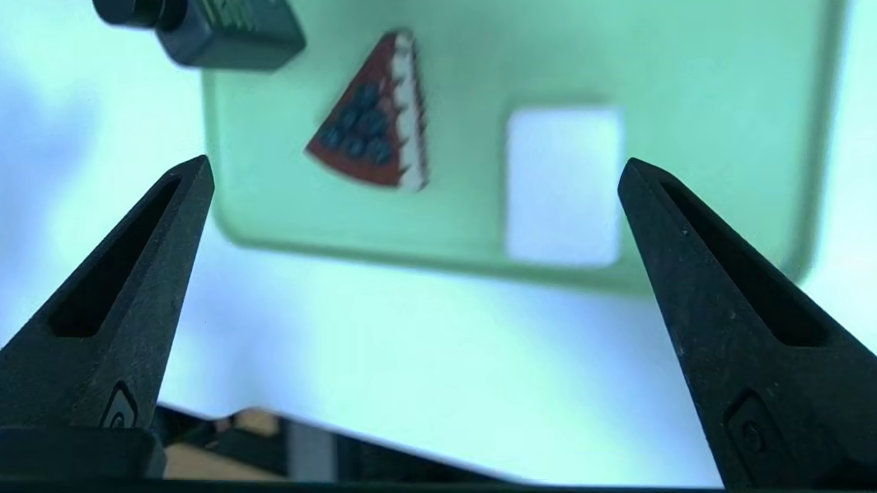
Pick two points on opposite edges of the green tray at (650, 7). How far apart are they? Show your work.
Real size ~ 38.5 cm
Edges: (204, 95), (830, 95)
Apparent size = 830 - 204 = 626 px
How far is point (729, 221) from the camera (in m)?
0.277
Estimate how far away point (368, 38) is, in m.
0.350
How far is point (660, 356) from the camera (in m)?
0.303
